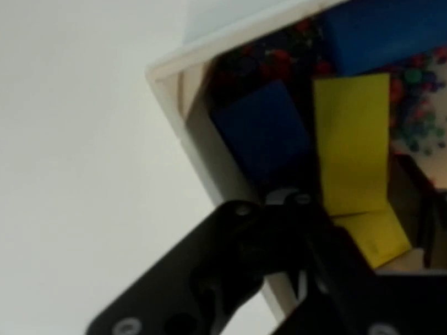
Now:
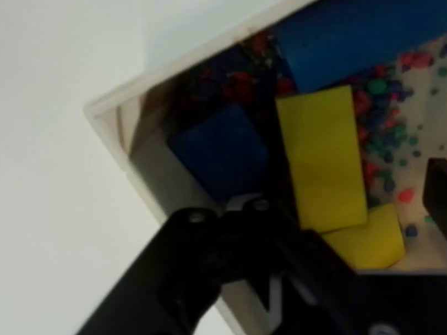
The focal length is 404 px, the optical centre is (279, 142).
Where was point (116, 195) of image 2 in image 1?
[151, 168]
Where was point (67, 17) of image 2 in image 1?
out of view
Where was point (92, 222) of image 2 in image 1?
[122, 193]
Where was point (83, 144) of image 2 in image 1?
[123, 115]
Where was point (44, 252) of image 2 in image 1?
[70, 220]
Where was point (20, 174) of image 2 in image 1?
[55, 139]
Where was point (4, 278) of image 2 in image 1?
[26, 242]
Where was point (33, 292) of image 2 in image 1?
[53, 259]
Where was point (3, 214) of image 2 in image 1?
[32, 178]
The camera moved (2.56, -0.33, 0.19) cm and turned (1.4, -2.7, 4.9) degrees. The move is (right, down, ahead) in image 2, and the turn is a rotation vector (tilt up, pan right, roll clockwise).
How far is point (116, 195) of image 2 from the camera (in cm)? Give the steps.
Match in image 1: (151, 168)
Lens distortion: small
Without the rotation = (151, 168) rotated by (-1.4, 2.7, -4.9) degrees = (174, 187)
Parallax in x = 174 - 116 = 58 px
Pixels from centre = 174 - 279 = -105 px
Depth = (focal length * move right - pixels from centre * move ahead) / parallax = (404 * 2.56 - (-105) * 0.19) / 58 = (1034.24 - (-19.95)) / 58 = 1054.19 / 58 = 18.2 cm
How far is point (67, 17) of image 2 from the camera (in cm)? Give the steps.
Match in image 1: out of view, so can't triangulate
Estimated depth ~ 16.0 cm
